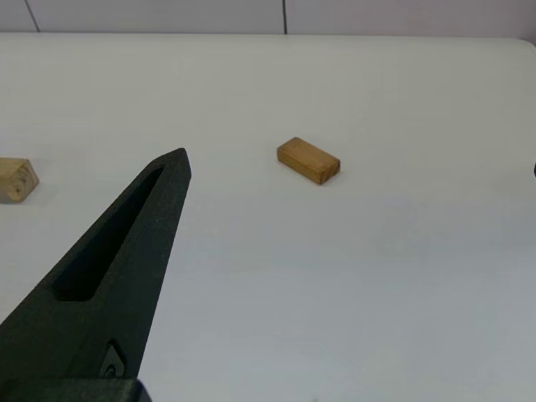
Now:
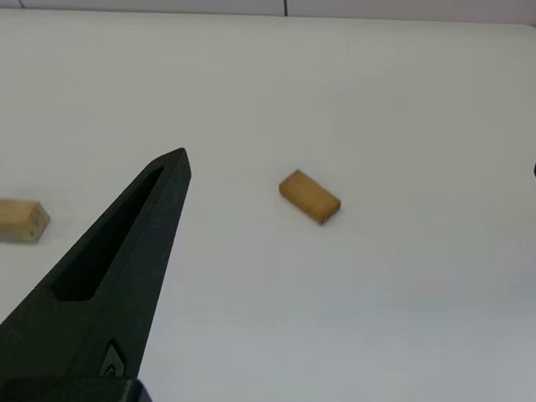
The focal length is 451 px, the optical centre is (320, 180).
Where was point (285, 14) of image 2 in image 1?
[285, 32]
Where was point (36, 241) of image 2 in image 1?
[22, 200]
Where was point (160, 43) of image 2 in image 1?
[166, 57]
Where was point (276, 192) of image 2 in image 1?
[274, 156]
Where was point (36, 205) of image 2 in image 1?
[25, 162]
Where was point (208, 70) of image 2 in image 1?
[210, 74]
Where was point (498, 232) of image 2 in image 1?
[507, 189]
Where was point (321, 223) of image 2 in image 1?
[320, 183]
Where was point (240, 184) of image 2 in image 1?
[237, 155]
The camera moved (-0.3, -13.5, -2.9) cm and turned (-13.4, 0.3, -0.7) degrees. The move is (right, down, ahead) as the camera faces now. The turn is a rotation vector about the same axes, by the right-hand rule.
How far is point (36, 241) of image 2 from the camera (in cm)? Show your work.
Match in image 1: (22, 200)
Lens distortion: small
With the camera's turn undone = (22, 200) rotated by (13.4, -0.3, 0.7) degrees = (14, 90)
Shift in y = 90 - 241 = -151 px
Pixels from centre = 90 - 180 = -90 px
Depth = (focal length * move down - pixels from centre * move ahead) / shift = (451 * (-13.5) - (-90) * (-2.9)) / (-151) = (-6088.5 - 261) / (-151) = -6349.5 / (-151) = 42.0 cm
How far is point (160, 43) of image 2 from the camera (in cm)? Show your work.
Match in image 1: (166, 57)
Lens distortion: small
With the camera's turn undone = (166, 57) rotated by (13.4, -0.3, 0.7) degrees = (150, -69)
Shift in y = -69 - 43 = -112 px
Pixels from centre = -69 - 180 = -249 px
Depth = (focal length * move down - pixels from centre * move ahead) / shift = (451 * (-13.5) - (-249) * (-2.9)) / (-112) = (-6088.5 - 722.1) / (-112) = -6810.6 / (-112) = 60.8 cm
